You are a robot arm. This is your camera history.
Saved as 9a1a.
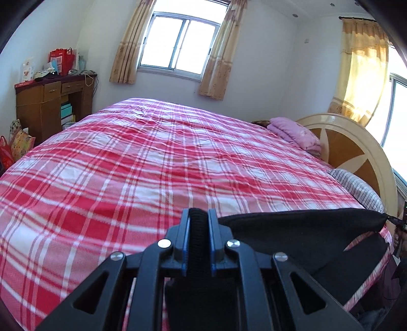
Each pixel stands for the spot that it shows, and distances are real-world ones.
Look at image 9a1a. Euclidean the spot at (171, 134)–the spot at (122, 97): 188.2 cm
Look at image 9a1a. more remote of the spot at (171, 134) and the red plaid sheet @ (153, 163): The spot at (171, 134)
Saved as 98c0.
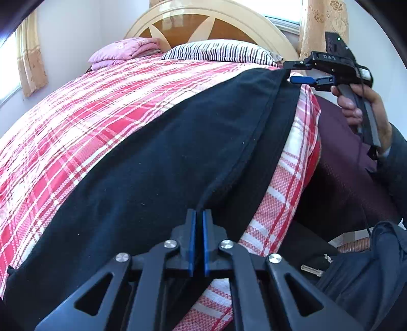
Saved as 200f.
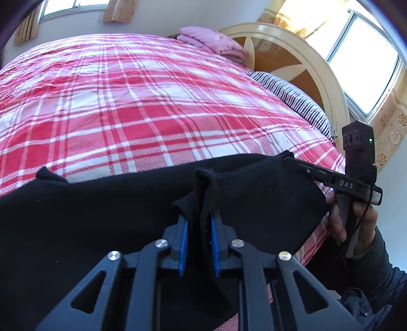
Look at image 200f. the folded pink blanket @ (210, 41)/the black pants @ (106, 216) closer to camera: The black pants
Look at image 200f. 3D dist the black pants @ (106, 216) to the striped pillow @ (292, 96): 90.7 cm
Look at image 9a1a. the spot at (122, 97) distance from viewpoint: 184.8 cm
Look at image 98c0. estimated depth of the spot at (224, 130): 17.6 cm
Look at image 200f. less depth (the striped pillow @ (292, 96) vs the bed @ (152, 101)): The bed
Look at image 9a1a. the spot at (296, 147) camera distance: 112.4 cm
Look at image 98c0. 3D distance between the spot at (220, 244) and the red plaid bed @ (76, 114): 41.6 cm
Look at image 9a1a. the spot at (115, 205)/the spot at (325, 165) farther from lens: The spot at (325, 165)
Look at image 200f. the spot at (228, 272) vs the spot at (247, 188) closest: The spot at (228, 272)
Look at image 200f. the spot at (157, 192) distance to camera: 11.5 cm
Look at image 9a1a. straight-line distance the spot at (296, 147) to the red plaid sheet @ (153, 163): 123.0 cm
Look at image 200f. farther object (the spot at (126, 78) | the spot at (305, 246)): The spot at (126, 78)
